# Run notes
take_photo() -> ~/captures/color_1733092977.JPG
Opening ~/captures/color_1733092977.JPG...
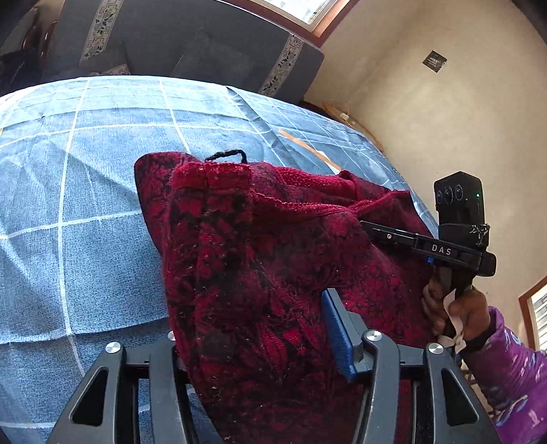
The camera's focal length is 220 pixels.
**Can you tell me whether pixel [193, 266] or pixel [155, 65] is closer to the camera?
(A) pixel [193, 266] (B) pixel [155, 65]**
A

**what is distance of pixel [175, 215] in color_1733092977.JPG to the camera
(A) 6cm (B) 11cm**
A

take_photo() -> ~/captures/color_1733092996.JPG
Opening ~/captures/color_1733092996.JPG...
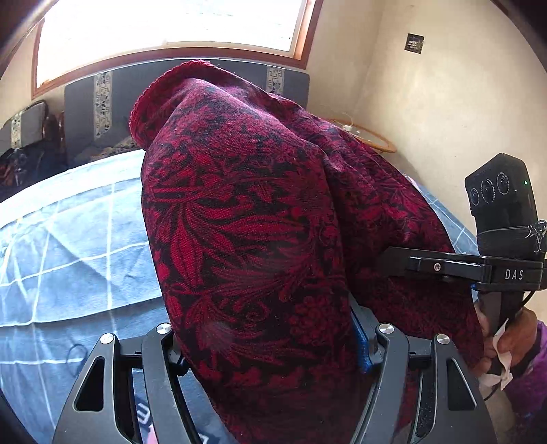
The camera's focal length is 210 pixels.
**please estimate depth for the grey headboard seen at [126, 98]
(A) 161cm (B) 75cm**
B

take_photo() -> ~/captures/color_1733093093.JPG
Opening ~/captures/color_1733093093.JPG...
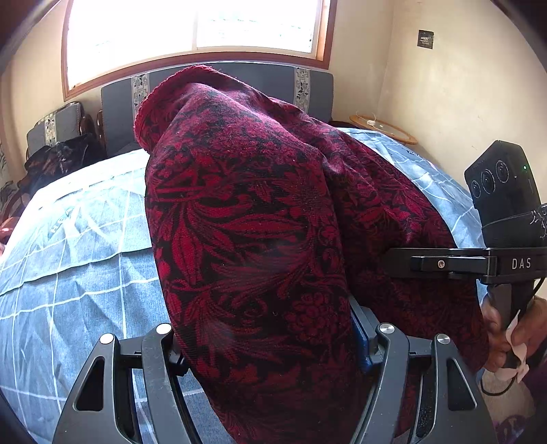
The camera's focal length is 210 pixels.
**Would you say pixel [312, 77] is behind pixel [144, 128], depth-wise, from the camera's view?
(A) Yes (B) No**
A

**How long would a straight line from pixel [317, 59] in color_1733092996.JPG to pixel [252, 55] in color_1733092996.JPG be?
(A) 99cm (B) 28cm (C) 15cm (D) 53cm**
D

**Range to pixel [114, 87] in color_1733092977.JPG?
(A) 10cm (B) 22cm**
B

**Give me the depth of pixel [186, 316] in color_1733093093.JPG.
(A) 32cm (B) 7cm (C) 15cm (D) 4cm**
B

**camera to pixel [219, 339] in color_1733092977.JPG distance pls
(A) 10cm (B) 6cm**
B

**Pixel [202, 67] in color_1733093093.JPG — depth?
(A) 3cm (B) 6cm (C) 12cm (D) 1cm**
C

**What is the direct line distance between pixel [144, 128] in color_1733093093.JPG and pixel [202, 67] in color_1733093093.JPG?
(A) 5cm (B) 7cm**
B

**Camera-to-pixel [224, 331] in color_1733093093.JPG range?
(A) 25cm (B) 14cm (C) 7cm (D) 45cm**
C

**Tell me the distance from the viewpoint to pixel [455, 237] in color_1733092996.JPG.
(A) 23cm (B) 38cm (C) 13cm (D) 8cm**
B

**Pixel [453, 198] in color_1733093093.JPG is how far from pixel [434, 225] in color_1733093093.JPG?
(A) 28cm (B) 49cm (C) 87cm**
B

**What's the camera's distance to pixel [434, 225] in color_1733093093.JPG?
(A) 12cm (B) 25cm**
A

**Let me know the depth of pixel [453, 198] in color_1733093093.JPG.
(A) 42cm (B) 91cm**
A

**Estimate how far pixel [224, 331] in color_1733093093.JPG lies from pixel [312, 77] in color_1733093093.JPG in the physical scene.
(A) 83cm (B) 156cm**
B

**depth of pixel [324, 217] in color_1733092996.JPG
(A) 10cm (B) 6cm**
A

